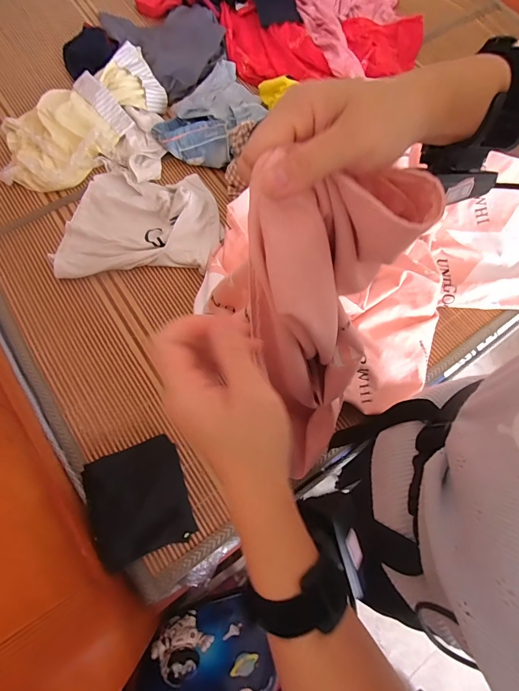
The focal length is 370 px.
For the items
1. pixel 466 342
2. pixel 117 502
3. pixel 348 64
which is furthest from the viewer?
pixel 348 64

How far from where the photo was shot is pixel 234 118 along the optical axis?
1020 mm

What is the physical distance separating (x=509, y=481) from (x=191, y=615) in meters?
0.689

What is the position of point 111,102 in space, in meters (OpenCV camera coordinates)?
(-0.412, -0.676, 1.022)

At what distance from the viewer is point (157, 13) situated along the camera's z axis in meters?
1.253

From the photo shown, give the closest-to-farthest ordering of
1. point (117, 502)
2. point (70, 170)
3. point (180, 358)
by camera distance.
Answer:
1. point (180, 358)
2. point (117, 502)
3. point (70, 170)

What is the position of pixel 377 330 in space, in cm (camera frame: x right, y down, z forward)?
(24.9, -3.2, 77.8)

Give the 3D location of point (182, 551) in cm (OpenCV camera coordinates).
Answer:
(-13.7, 36.6, 65.2)

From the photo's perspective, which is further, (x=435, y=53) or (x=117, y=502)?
(x=435, y=53)

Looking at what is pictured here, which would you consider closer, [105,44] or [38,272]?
[38,272]

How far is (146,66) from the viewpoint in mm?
1061

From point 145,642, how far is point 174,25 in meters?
1.645

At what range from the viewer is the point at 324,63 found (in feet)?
3.666

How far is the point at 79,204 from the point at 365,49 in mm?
994

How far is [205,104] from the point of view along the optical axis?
99.0cm

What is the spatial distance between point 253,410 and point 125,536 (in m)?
0.546

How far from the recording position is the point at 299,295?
0.271 metres

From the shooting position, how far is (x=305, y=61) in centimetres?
112.5

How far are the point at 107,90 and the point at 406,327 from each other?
1018 mm

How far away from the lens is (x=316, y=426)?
63.6 cm

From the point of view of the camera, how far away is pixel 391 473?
384 mm

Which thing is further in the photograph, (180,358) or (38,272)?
(38,272)

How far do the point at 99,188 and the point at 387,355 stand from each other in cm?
82.8
